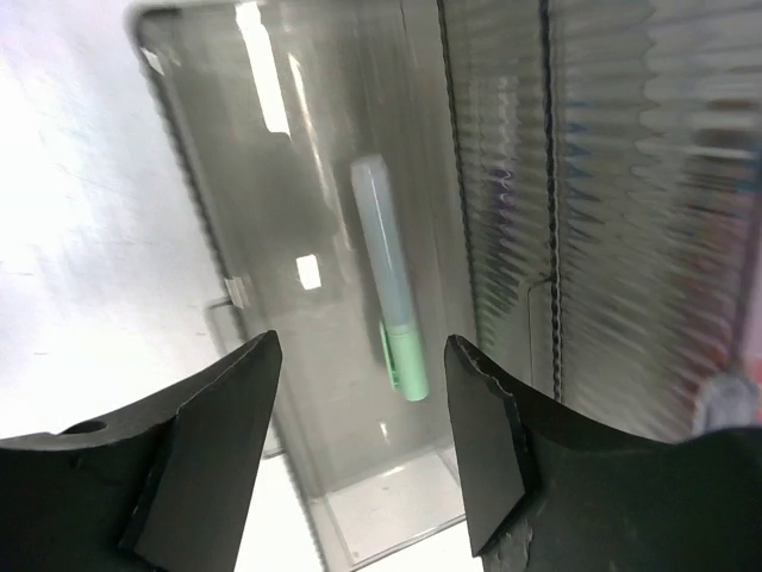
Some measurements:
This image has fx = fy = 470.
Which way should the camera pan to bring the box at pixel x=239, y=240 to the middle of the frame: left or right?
left

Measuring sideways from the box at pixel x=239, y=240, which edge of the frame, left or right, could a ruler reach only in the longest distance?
right

